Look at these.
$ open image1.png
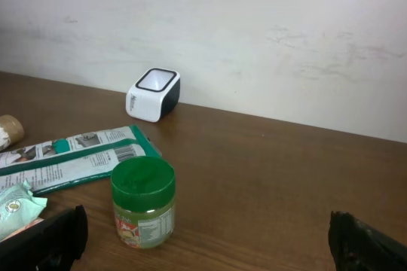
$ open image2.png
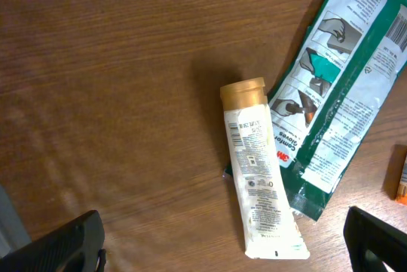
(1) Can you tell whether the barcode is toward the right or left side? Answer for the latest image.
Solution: right
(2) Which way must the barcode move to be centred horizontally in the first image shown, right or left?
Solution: right
